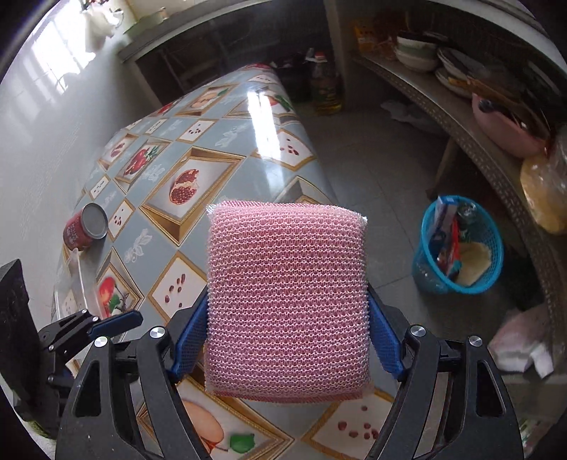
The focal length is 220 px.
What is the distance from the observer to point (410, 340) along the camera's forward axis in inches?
2.55

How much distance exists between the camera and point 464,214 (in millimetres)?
387

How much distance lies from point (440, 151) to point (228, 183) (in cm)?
94.7

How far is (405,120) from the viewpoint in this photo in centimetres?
83.5

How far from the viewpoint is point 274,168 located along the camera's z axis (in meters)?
0.236

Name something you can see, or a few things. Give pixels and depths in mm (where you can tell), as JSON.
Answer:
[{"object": "red can", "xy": [85, 226]}, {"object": "blue trash basket", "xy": [457, 244], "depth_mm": 367}, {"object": "pink mesh sponge", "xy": [287, 301]}]

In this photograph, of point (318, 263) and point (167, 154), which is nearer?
point (318, 263)

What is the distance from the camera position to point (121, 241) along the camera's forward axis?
25.6cm

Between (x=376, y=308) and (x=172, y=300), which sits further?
(x=172, y=300)

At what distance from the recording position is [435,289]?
17.77 inches

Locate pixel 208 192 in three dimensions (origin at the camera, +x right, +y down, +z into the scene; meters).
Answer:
(-0.100, -0.048, 0.249)

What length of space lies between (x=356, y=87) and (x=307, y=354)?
1.124m

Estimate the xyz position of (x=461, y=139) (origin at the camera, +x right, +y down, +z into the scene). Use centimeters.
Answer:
(42.4, -23.1, 37.6)

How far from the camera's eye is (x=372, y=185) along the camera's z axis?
752 millimetres

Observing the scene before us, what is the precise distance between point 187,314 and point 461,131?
611mm

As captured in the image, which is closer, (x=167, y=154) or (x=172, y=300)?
(x=172, y=300)

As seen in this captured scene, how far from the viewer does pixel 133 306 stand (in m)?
0.199

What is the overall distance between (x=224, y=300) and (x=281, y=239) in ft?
0.122
